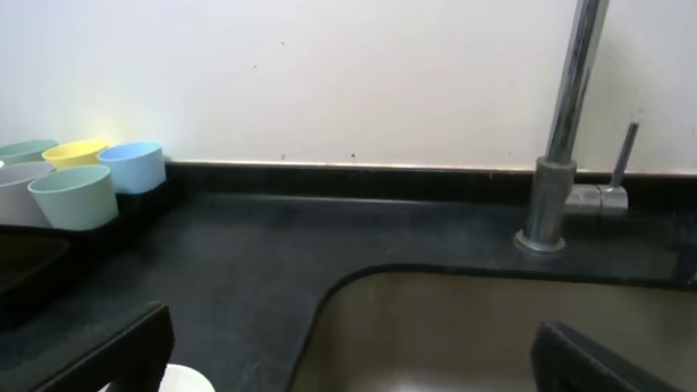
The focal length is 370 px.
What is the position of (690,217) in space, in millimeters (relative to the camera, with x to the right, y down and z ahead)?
(410, 25, 439)

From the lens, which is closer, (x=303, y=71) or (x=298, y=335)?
(x=298, y=335)

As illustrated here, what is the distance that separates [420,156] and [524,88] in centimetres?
15.0

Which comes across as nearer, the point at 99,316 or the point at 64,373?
the point at 64,373

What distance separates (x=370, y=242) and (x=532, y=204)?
179 mm

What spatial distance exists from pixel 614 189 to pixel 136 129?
2.037 feet

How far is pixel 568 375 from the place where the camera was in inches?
3.19

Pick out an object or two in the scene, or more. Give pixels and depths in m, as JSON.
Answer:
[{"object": "plain white wall", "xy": [330, 72], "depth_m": 0.474}, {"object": "tall chrome tap", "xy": [563, 128], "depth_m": 0.357}]

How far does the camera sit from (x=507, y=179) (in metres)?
0.479

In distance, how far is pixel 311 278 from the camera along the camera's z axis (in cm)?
36.8

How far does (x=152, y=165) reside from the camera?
48.3 cm

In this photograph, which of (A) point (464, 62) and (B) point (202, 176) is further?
(B) point (202, 176)

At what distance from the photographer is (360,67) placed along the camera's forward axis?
1.529ft

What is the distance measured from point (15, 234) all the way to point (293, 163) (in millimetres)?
319

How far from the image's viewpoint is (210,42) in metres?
0.479

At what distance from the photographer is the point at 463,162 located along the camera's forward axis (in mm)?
499

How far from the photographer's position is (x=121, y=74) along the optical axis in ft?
1.689

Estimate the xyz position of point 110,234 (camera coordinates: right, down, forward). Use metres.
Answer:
(-0.264, 0.042, 0.411)
